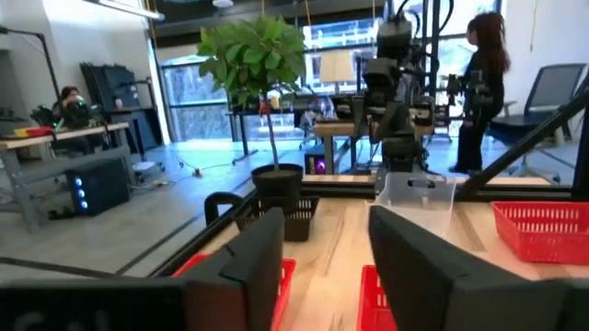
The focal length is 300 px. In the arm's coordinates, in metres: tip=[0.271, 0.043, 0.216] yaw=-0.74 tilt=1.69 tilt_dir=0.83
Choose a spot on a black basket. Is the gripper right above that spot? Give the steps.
Black basket: pixel (297, 224)
Spot straight below the gripper: below the image
Gap right in the image ~ -0.022 m
Gap up in the image ~ 0.402 m
Image right, in the arm's axes = (cos(yaw), sin(yaw)) = (cos(-0.74), sin(-0.74)) = (0.738, -0.674)
Image up, in the arm's axes = (-sin(yaw), cos(yaw)) = (0.674, 0.738)
Move = gap right * image right + gap up * image up = -0.022 * (0.738, -0.674) + 0.402 * (0.674, 0.738) = (0.255, 0.312) m
Target = tip + move = (0.271, 0.043) + (0.255, 0.312) = (0.526, 0.355) m
Distance to move = sqrt(0.255**2 + 0.312**2) = 0.403 m
Lined up (within 0.02 m)? 0.403 >= 0.02, so no
